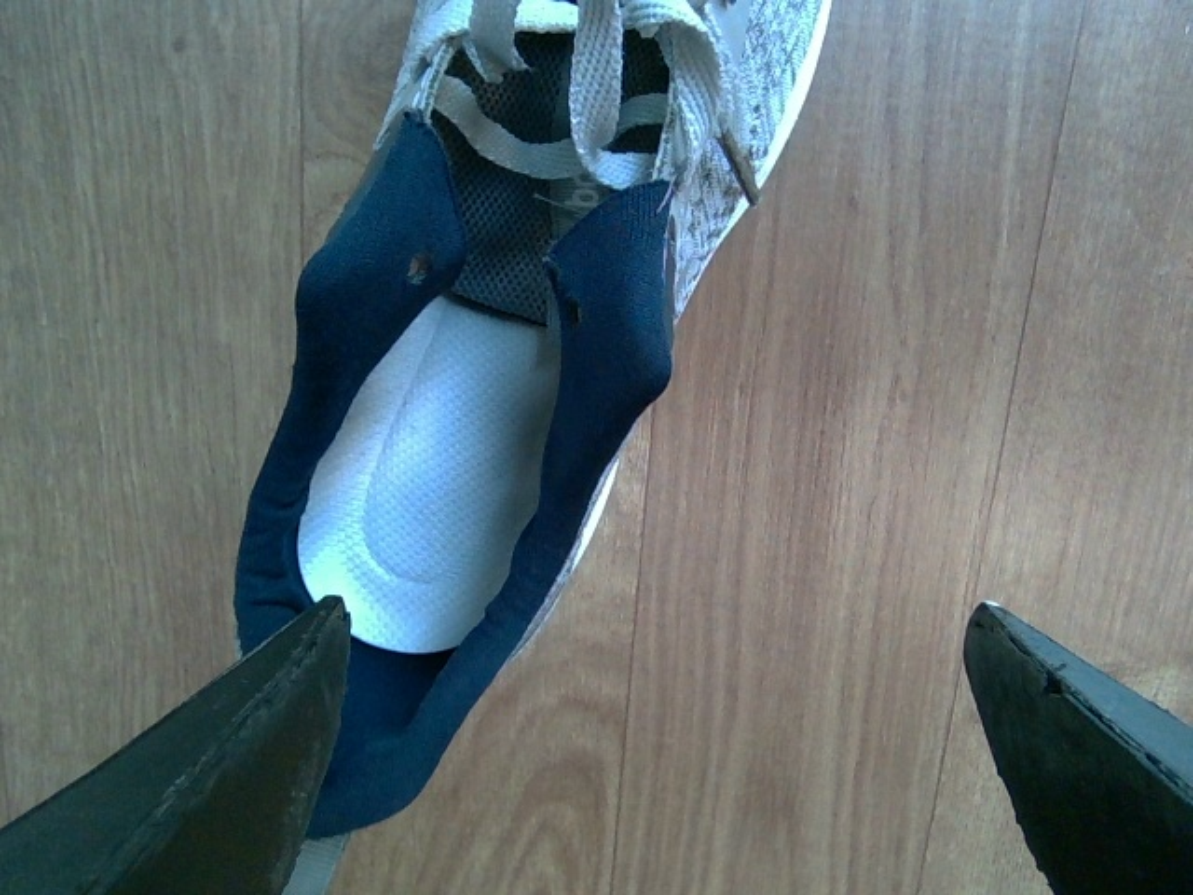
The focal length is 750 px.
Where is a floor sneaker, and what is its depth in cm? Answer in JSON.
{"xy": [433, 513], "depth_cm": 17.0}
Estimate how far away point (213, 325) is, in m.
0.219
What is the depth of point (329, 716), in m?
0.091
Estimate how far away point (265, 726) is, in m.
0.076
